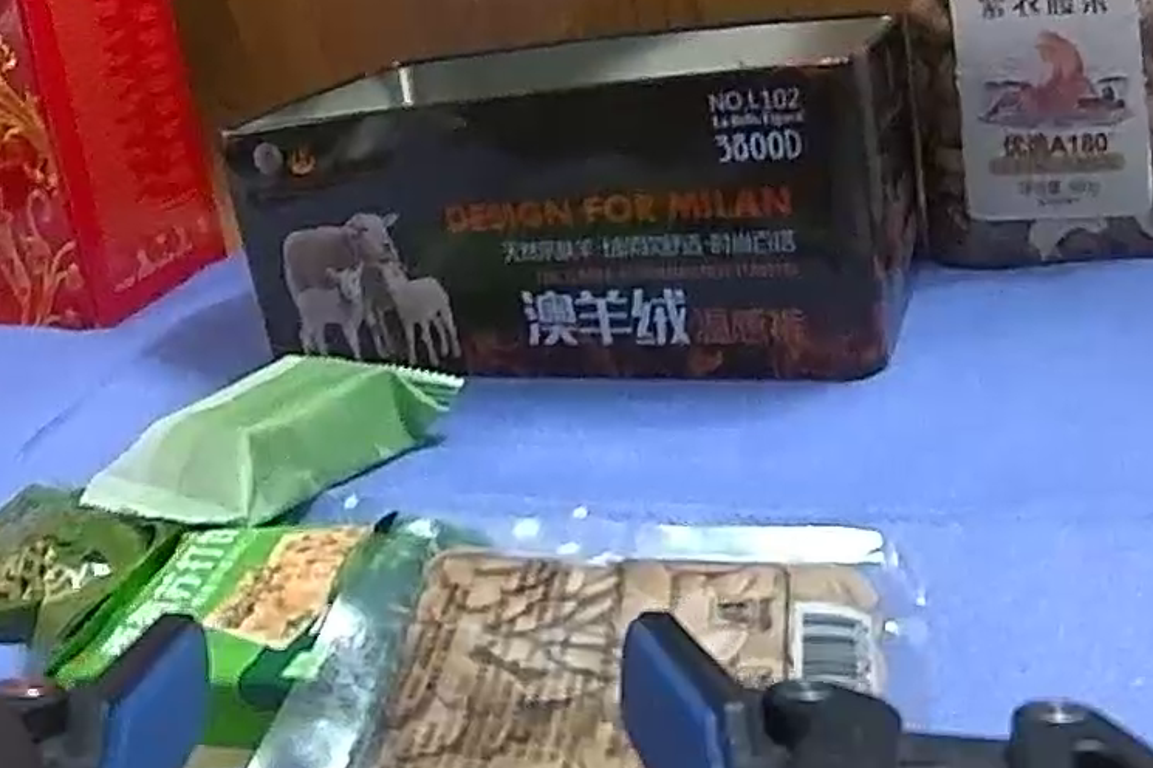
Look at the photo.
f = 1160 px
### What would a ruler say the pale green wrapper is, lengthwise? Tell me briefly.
Approximately 87 mm.

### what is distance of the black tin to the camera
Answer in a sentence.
That's 318 mm.

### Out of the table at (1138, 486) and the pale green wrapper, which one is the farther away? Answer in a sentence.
That's the pale green wrapper.

